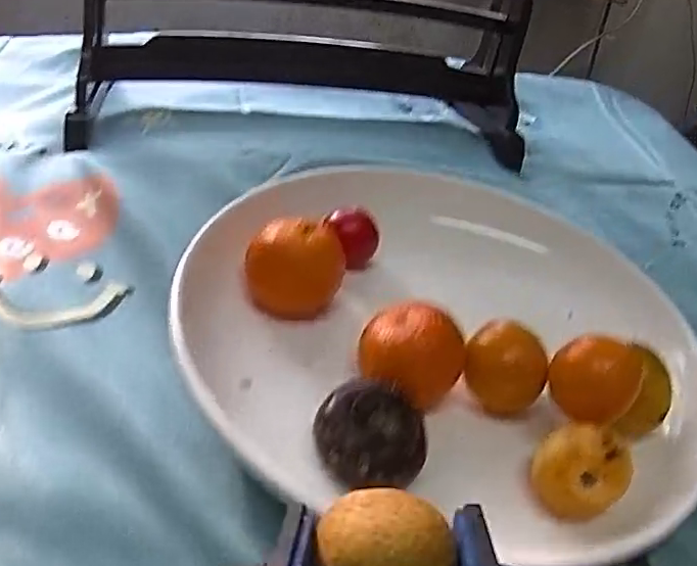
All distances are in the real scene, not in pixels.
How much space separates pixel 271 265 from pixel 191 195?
117 millimetres

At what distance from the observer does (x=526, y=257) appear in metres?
0.36

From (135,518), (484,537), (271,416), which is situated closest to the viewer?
(484,537)

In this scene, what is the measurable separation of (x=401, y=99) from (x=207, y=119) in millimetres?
205

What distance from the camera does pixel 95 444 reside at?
22.0 centimetres

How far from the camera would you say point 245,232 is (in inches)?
12.14

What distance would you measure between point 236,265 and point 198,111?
231 millimetres

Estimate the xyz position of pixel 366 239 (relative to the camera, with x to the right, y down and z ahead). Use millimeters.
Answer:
(9, -22, 323)

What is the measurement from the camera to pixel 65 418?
0.746ft

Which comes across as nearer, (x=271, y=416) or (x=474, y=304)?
(x=271, y=416)

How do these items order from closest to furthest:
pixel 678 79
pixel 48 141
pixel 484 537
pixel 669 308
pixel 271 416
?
pixel 484 537, pixel 271 416, pixel 669 308, pixel 48 141, pixel 678 79

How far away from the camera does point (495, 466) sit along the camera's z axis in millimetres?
242

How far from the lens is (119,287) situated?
0.30 metres

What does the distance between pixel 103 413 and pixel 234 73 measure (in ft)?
1.09

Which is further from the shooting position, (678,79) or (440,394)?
(678,79)

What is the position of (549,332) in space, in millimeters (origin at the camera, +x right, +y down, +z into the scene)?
(107, 25, 322)

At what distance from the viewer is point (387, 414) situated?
0.23 metres

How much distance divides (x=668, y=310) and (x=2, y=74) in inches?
22.90

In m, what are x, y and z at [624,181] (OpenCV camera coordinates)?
(0.240, -0.095, 0.511)

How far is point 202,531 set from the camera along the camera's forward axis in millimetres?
199

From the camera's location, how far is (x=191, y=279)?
10.39 inches

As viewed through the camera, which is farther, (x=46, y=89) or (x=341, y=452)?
(x=46, y=89)

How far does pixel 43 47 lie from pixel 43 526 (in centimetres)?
55.2
